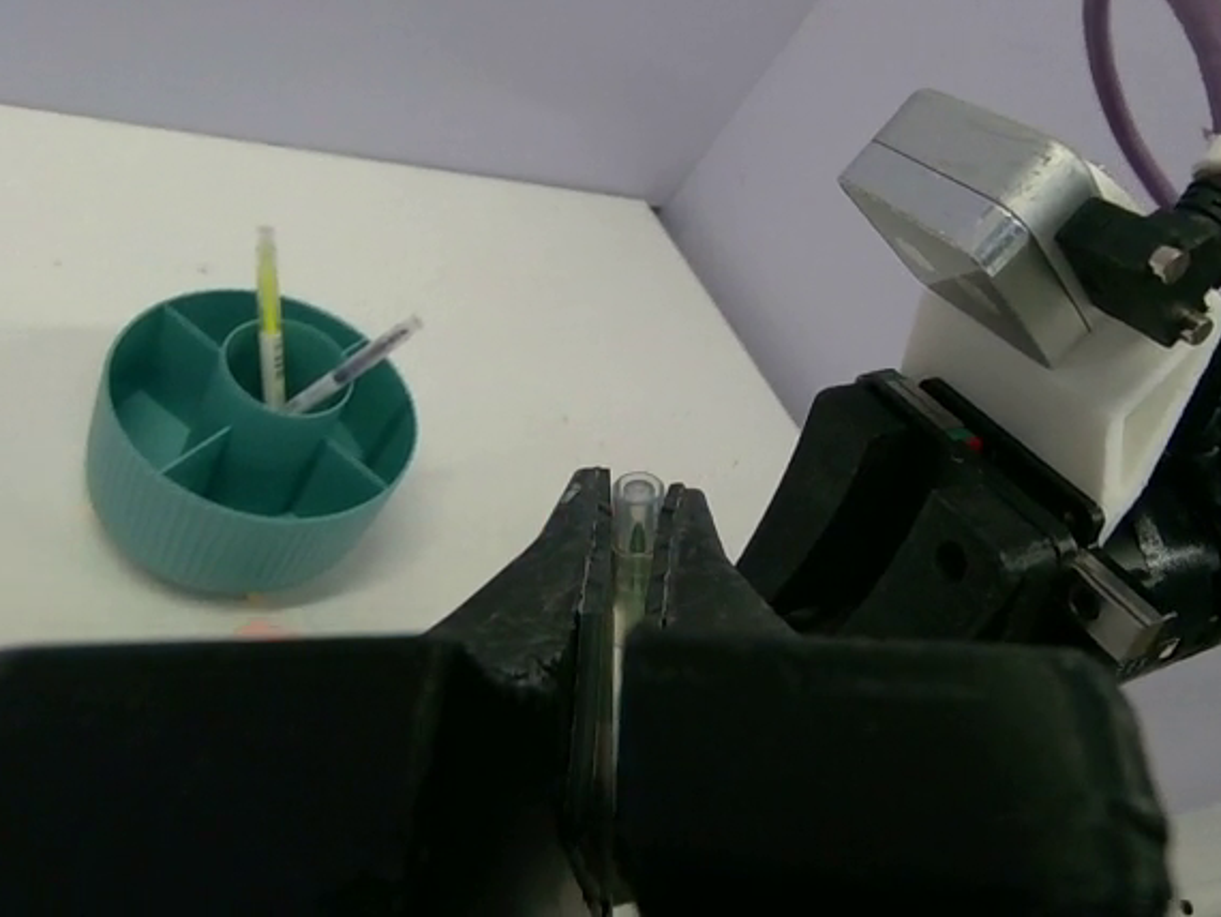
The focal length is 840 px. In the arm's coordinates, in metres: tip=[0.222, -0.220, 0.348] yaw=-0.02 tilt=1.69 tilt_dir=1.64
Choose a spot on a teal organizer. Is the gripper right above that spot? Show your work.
Teal organizer: pixel (262, 478)
Going straight down, the gripper lands: below the image
Gap right in the image ≈ -0.058 m
Gap up in the image ≈ 0.187 m
Image right, in the arm's axes = (cos(yaw), sin(yaw)) = (cos(-0.02), sin(-0.02)) = (1.000, -0.020)
Image up, in the arm's axes = (-sin(yaw), cos(yaw)) = (0.020, 1.000)
Move = gap right × image right + gap up × image up = -0.058 × (1.000, -0.020) + 0.187 × (0.020, 1.000) = (-0.054, 0.188) m
New position = tip + move = (0.222, -0.220) + (-0.054, 0.188) = (0.168, -0.032) m
Length of the move = √((-0.054)² + 0.188²) = 0.196 m
Lined up (within 0.02 m)? 0.196 ≥ 0.02, so no
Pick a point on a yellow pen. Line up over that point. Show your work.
Yellow pen: pixel (266, 258)
Going straight down, the gripper lands: below the image
Gap right in the image ≈ -0.101 m
Gap up in the image ≈ 0.236 m
Image right, in the arm's axes = (cos(yaw), sin(yaw)) = (cos(-0.02), sin(-0.02)) = (1.000, -0.020)
Image up, in the arm's axes = (-sin(yaw), cos(yaw)) = (0.020, 1.000)
Move = gap right × image right + gap up × image up = -0.101 × (1.000, -0.020) + 0.236 × (0.020, 1.000) = (-0.096, 0.238) m
New position = tip + move = (0.222, -0.220) + (-0.096, 0.238) = (0.126, 0.018) m
Length of the move = √((-0.096)² + 0.238²) = 0.257 m
Lined up already (within 0.02 m)? 0.257 ≥ 0.02, so no
